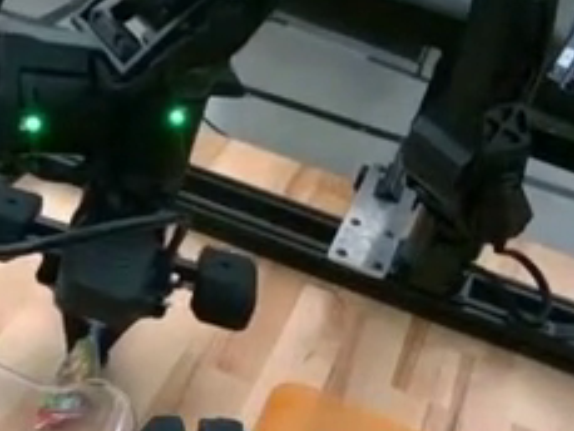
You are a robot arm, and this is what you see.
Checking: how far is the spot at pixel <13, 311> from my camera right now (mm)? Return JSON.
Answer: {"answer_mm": 563}
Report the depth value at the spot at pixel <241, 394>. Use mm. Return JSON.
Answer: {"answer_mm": 558}
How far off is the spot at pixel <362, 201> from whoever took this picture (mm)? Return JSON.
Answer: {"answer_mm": 766}
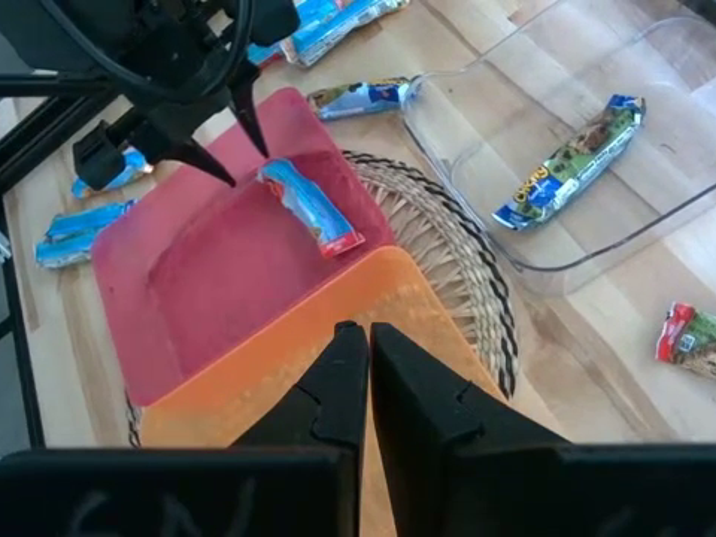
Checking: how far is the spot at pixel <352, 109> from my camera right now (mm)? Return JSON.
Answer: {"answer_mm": 468}
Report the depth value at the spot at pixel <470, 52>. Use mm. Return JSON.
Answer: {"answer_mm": 456}
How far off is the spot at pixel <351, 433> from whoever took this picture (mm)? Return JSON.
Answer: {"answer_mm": 61}
